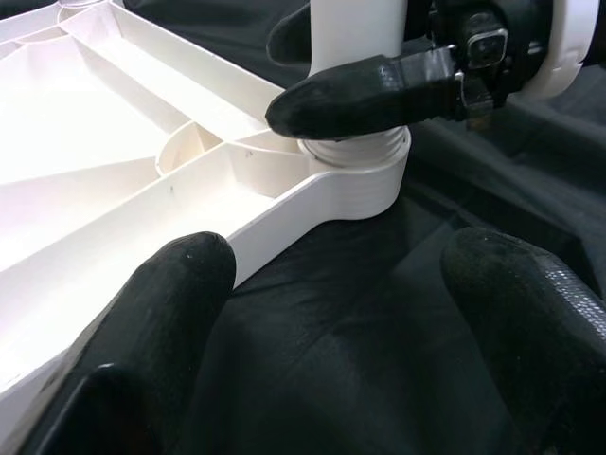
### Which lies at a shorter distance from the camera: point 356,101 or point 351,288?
point 356,101

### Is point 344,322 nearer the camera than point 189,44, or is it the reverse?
point 344,322

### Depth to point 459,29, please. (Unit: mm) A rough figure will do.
119

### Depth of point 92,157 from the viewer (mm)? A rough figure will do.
228

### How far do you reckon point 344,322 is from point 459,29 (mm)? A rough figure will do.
110

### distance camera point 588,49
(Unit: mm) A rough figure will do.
115

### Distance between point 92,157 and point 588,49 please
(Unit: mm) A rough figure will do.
240

